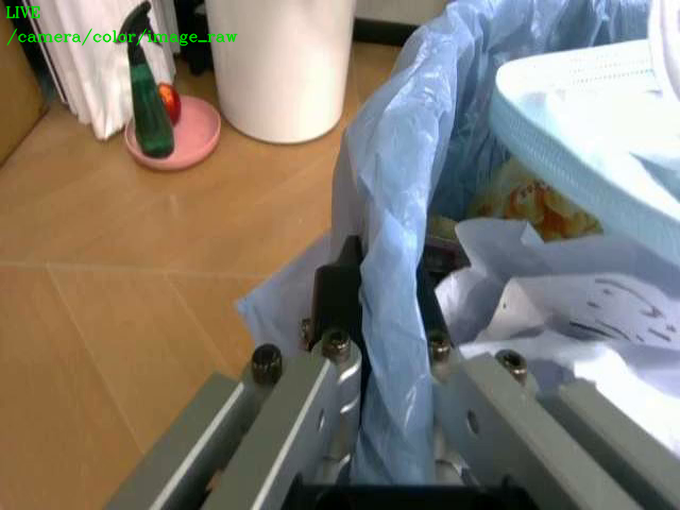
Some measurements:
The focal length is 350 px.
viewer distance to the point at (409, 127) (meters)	0.11
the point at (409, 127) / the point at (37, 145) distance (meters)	0.95
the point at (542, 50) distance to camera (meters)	0.16
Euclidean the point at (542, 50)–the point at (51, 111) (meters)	1.04
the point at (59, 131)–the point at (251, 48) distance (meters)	0.48
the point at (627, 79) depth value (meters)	0.12
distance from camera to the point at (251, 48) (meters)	0.72
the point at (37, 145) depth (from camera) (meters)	0.75
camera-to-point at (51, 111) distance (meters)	0.82
